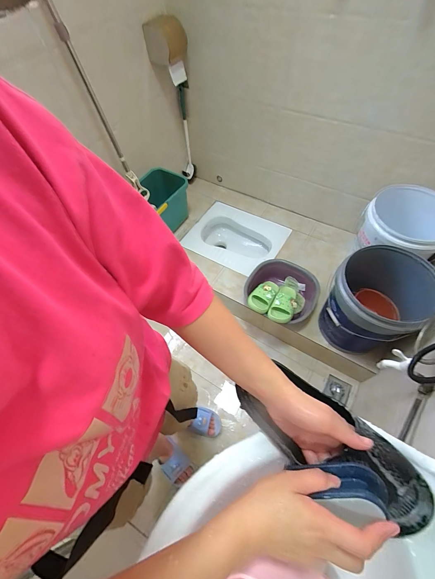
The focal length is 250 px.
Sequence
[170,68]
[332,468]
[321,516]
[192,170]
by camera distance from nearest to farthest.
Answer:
1. [321,516]
2. [332,468]
3. [170,68]
4. [192,170]

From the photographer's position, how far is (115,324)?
0.218m

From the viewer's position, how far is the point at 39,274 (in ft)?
0.518

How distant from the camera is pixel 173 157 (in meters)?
1.447

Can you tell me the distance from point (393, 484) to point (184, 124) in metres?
1.624

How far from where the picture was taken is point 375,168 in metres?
1.104

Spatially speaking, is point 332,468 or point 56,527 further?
point 332,468

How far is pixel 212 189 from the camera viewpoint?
166.2 centimetres

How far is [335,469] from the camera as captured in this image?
0.271m

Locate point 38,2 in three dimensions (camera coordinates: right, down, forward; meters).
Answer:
(-0.501, -0.804, 0.707)

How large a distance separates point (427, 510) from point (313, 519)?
0.166 metres

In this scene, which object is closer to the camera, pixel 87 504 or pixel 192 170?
pixel 87 504

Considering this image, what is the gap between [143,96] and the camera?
1.147 m

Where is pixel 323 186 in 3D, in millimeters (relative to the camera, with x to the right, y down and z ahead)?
(547, -532, 1297)

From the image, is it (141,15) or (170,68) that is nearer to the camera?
(141,15)

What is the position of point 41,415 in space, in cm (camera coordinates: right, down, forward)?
(-11.3, 8.1, 16.2)

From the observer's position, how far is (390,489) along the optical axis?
0.287 meters

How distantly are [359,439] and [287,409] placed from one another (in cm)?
8.0

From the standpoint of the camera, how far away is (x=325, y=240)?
1.376 m

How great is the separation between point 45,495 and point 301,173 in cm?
146.1

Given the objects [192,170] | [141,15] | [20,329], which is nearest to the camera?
[20,329]

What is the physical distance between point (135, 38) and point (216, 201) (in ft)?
2.674

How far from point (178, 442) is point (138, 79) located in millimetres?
1546
